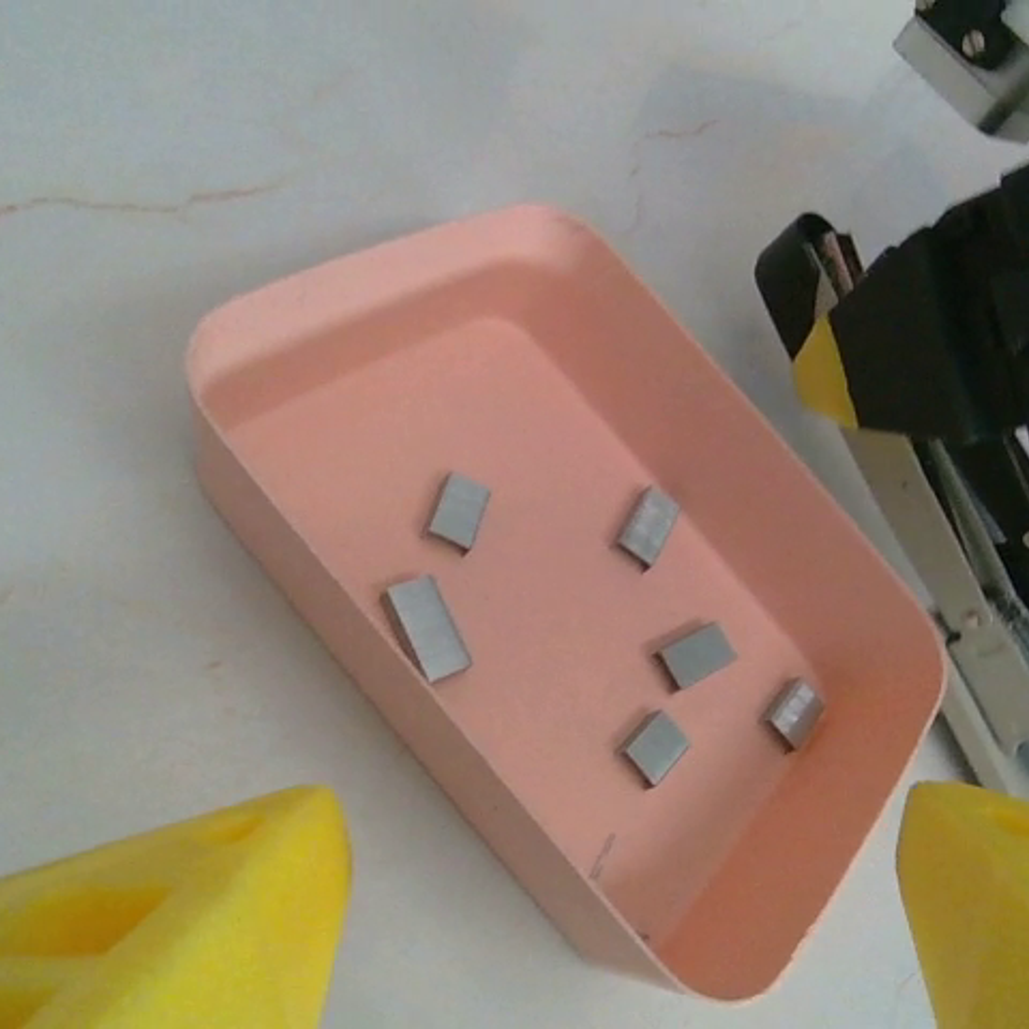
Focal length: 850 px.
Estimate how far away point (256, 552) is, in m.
0.192
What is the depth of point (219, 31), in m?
0.271
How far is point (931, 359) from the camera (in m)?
0.234
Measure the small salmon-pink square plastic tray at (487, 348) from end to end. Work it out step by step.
Real span ≈ 18.1 cm
Endpoints: (322, 267), (837, 884)
Apparent span = sqrt((837 - 322)^2 + (884 - 267)^2) = 804 px
